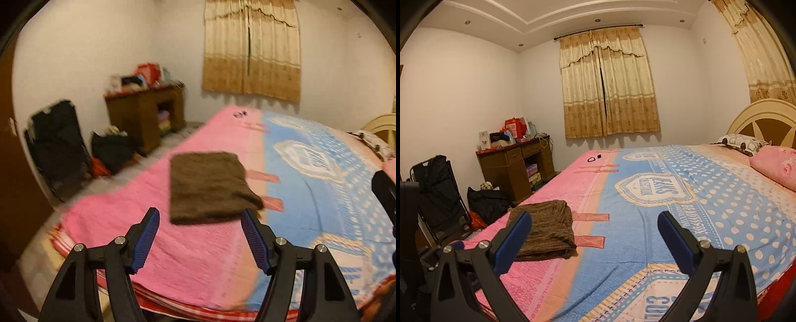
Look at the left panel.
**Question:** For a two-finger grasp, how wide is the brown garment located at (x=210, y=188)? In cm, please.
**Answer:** 18.3 cm

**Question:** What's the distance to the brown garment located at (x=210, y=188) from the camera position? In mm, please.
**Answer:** 343 mm

